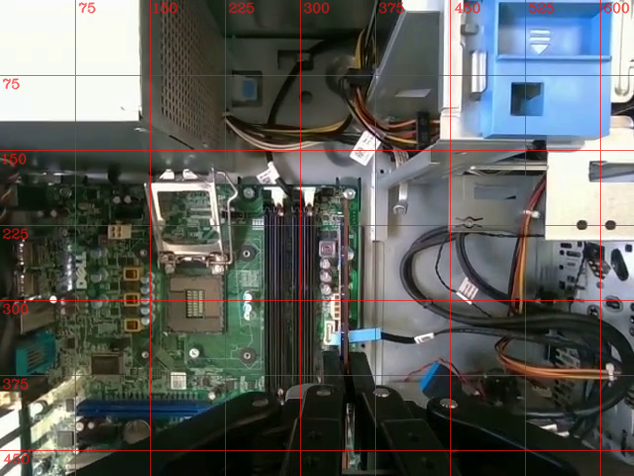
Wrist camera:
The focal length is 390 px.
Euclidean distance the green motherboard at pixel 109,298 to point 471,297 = 0.264m
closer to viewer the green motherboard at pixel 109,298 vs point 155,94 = point 155,94
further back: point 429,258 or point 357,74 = point 429,258
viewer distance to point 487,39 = 0.127m
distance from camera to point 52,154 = 0.206m
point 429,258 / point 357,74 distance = 0.147m
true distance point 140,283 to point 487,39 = 0.258m
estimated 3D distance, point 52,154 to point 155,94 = 0.099m
